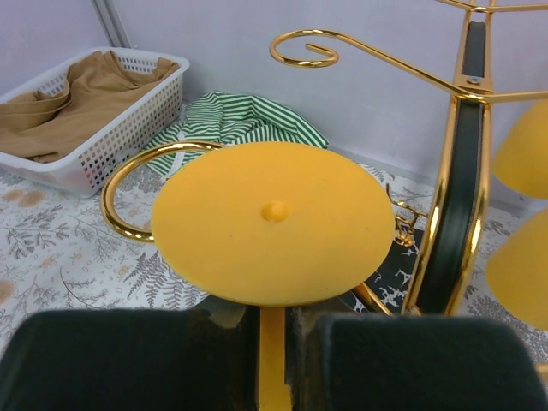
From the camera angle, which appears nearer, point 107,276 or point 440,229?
point 440,229

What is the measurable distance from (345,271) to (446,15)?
43.1 cm

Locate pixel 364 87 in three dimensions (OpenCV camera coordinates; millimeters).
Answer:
(133, -186, 510)

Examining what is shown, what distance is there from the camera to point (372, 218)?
10.1 cm

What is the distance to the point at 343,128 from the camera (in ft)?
1.915

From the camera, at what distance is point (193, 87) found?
0.725 meters

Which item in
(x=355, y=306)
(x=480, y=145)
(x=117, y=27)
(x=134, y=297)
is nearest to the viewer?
(x=480, y=145)

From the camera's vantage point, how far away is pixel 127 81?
26.84 inches

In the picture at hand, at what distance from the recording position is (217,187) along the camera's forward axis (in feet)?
0.364

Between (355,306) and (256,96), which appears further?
(256,96)

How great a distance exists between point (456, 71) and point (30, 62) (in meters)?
0.741

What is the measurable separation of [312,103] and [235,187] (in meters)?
0.511

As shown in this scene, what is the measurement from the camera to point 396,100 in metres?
0.497

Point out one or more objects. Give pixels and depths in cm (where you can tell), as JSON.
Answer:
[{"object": "yellow wine glass", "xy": [274, 218]}, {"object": "green striped cloth", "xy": [244, 124], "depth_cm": 62.4}]

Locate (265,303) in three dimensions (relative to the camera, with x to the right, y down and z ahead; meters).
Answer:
(-0.003, 0.022, 0.079)

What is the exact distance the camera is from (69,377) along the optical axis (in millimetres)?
31

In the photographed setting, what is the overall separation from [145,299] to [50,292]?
0.132 metres

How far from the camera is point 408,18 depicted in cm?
41.3
